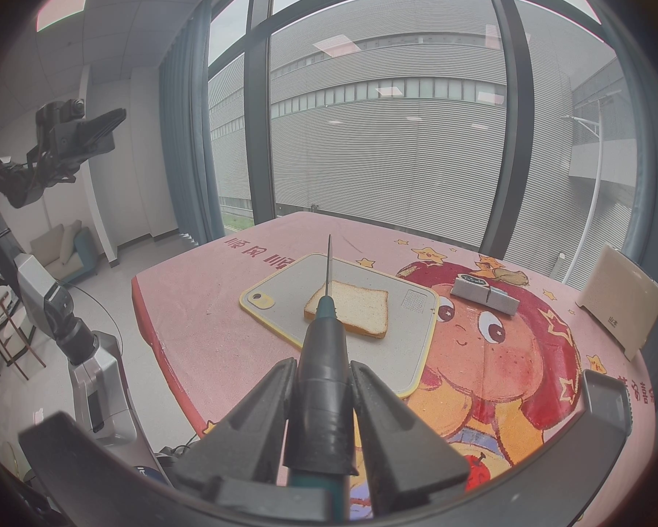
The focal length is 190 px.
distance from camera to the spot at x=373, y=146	84.9 cm
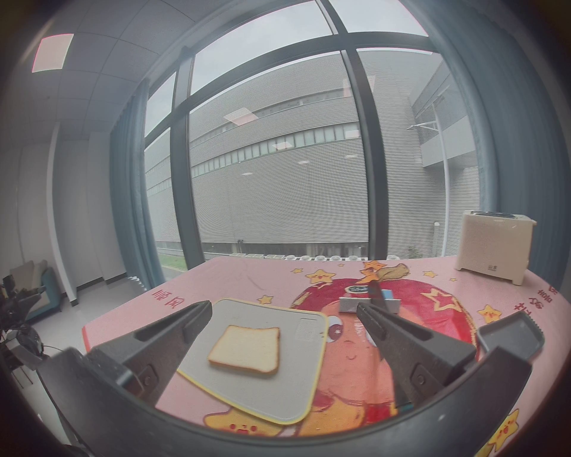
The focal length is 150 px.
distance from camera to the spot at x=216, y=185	115.7 cm
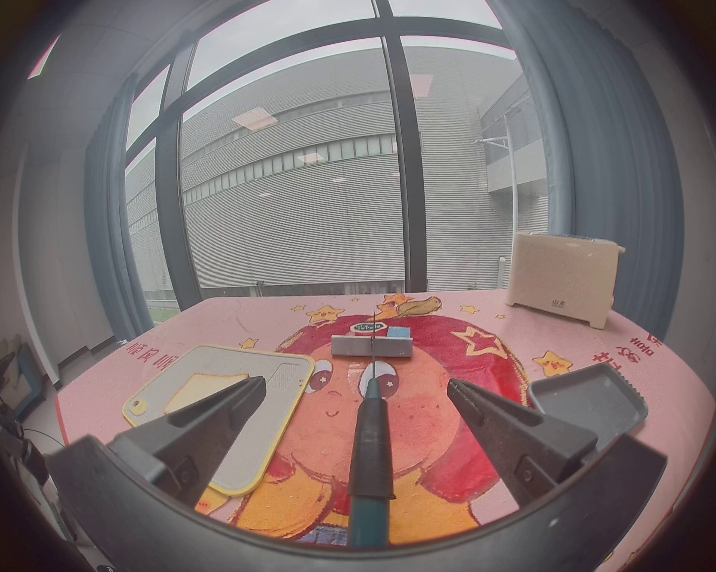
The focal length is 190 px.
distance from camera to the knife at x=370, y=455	8.7 cm
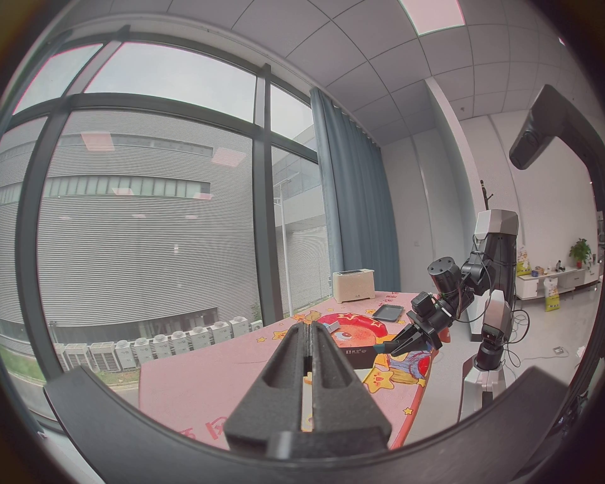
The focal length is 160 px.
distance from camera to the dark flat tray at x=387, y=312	65.7 cm
